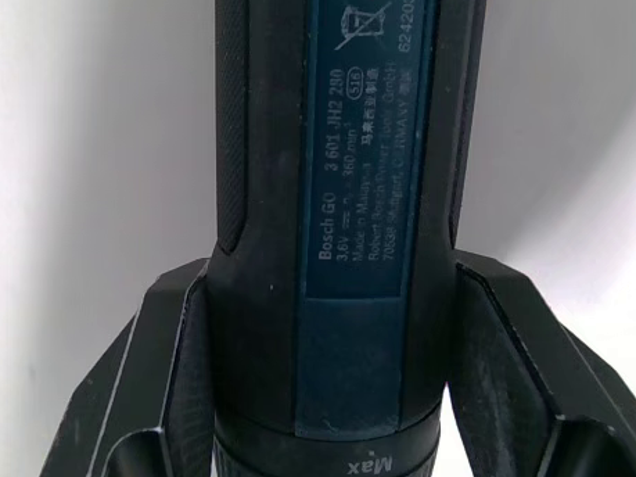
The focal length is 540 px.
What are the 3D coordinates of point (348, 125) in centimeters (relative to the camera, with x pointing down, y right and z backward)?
(-1.3, 0.3, -6.4)

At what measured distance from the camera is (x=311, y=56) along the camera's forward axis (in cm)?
6.2

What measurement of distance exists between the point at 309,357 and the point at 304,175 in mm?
24

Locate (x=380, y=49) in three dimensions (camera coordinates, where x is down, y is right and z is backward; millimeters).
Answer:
(-21, 7, -63)

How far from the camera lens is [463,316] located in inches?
3.20

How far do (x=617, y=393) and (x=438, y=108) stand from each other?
38mm

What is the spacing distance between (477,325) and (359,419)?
21mm

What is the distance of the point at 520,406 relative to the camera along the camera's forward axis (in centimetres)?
6.6

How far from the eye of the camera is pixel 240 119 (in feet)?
0.22

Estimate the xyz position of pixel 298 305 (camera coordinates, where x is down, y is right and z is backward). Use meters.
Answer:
(0.009, -0.003, -0.071)

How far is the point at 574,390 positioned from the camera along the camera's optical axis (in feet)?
0.20

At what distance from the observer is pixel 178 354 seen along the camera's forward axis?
6.6cm

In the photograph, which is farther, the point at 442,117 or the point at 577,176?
the point at 577,176

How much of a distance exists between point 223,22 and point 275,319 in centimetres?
3.8

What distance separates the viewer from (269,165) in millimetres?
67

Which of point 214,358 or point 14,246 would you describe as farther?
point 14,246

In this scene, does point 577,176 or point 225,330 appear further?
point 577,176

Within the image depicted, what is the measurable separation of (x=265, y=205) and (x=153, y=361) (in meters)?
0.02

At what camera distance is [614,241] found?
0.11 meters

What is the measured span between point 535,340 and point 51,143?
0.338 feet

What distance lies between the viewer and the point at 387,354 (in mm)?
75
